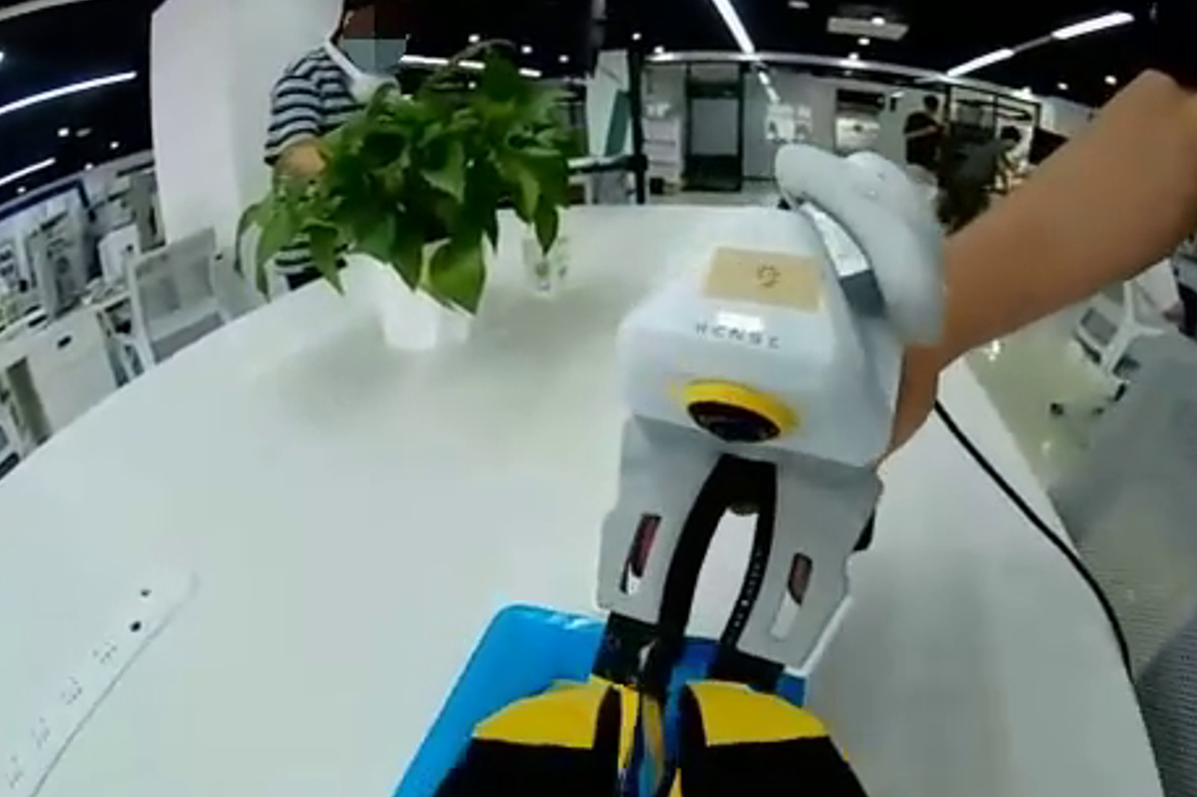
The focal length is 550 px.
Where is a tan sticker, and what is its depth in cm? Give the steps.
Pixel: (758, 276)
Edges: (709, 269), (818, 285)
Apparent span = √((818 - 709)² + (285 - 269)²) = 110 px
Real span ≈ 2.5 cm
Distance from the camera = focal length × real span / apparent span = 550 × 2.5 / 110 = 12.5 cm
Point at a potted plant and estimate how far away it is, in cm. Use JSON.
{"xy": [420, 171], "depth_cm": 42.8}
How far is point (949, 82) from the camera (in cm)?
441.2
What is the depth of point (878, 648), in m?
0.246
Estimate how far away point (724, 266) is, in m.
0.120
